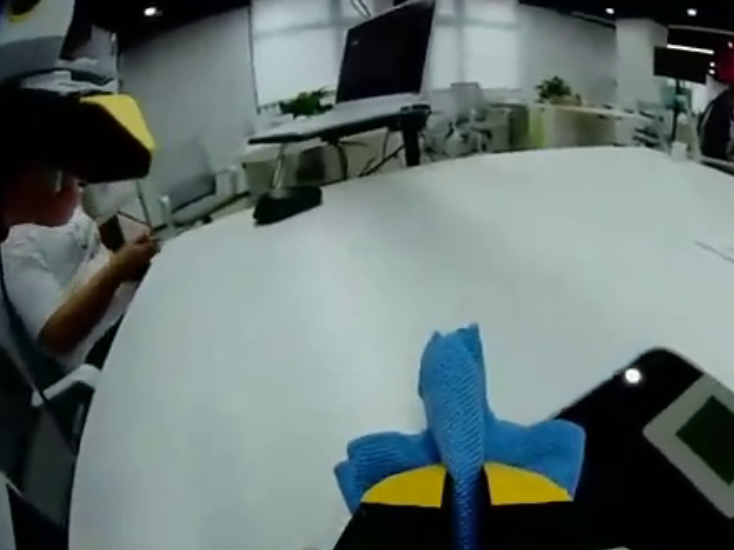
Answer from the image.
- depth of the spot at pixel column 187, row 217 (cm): 233
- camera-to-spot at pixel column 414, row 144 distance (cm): 79
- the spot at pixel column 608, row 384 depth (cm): 13
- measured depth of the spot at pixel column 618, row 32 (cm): 374
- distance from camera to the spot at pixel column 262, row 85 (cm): 392
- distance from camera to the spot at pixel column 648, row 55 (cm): 337
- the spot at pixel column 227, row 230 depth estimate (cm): 48
